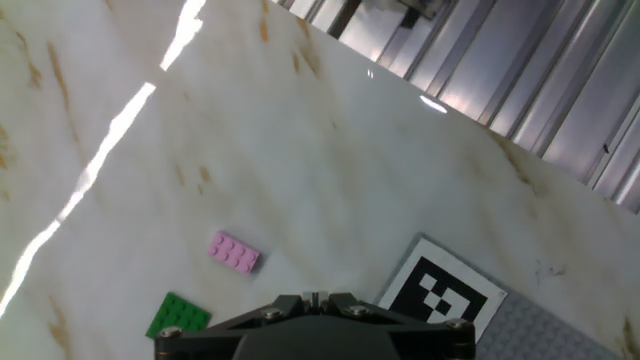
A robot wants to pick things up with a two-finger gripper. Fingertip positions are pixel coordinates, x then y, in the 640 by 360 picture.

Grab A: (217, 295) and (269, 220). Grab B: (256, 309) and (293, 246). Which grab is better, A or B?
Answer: A

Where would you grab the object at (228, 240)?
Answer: [[221, 278], [248, 227]]

